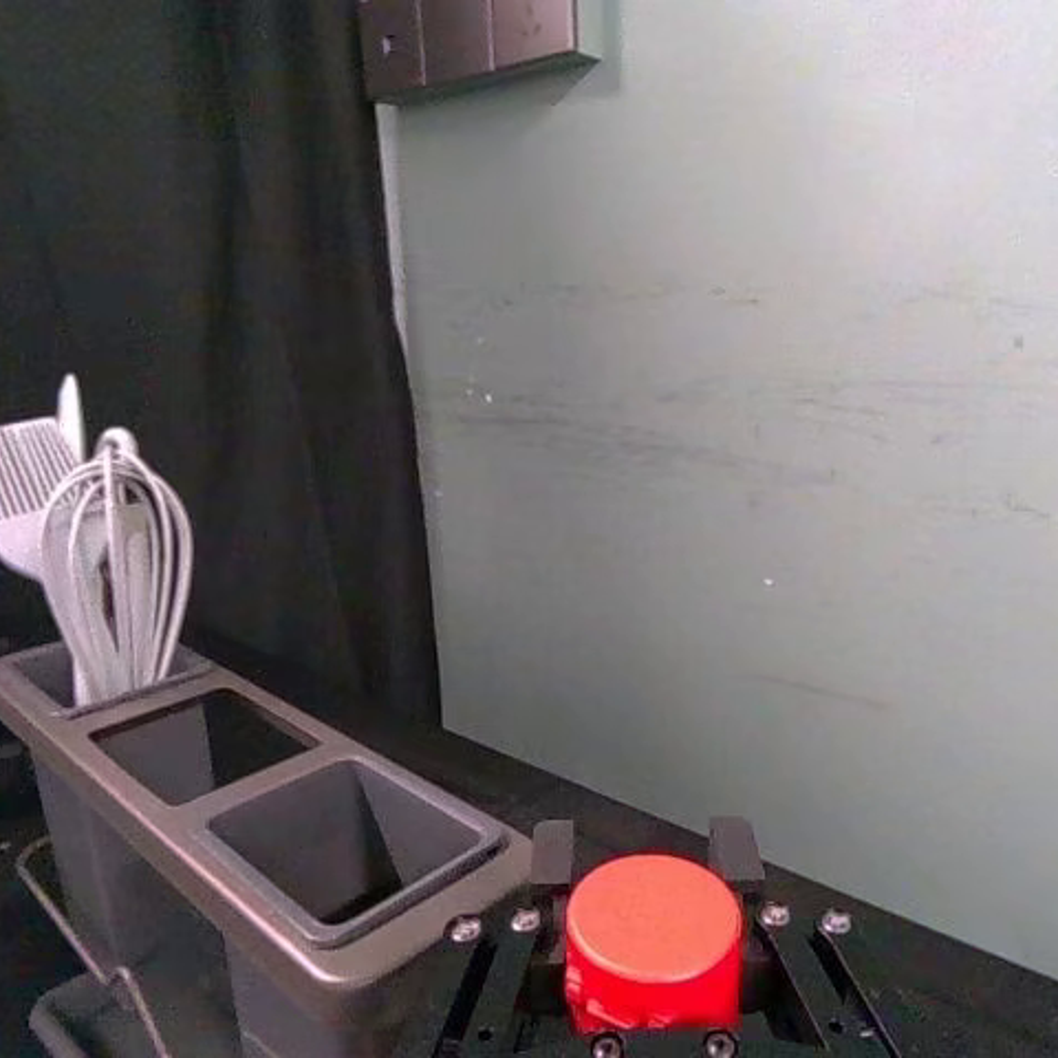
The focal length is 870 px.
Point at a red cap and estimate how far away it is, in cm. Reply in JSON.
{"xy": [651, 920], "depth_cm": 12.5}
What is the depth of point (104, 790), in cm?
23.4
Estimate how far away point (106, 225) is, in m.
0.791
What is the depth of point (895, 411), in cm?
65.4
